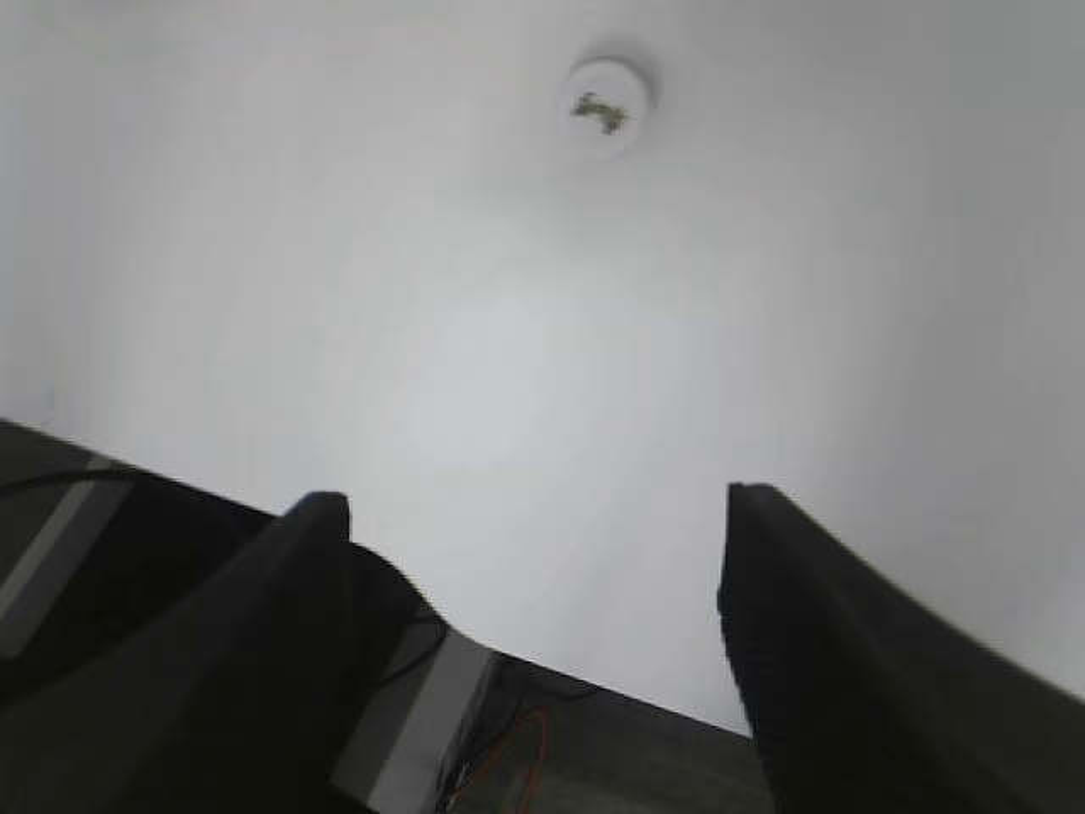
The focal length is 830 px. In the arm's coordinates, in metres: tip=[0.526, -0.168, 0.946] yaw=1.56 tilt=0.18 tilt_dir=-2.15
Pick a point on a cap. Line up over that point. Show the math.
Cap: at (606, 102)
Where the gripper would land: (601, 293)
Gap right in the image ≈ -0.001 m
Gap up in the image ≈ 0.060 m
Image right, in the arm's axes = (cos(yaw), sin(yaw)) = (cos(1.56), sin(1.56)) = (0.011, 1.000)
Image up, in the arm's axes = (-sin(yaw), cos(yaw)) = (-1.000, 0.011)
Move = gap right × image right + gap up × image up = -0.001 × (0.011, 1.000) + 0.060 × (-1.000, 0.011) = (-0.060, 0.000) m
New position = tip + move = (0.526, -0.168) + (-0.060, 0.000) = (0.466, -0.168) m
Length of the move = √((-0.060)² + 0.000²) = 0.060 m
Already lined up (within 0.02 m)? 0.060 ≥ 0.02, so no
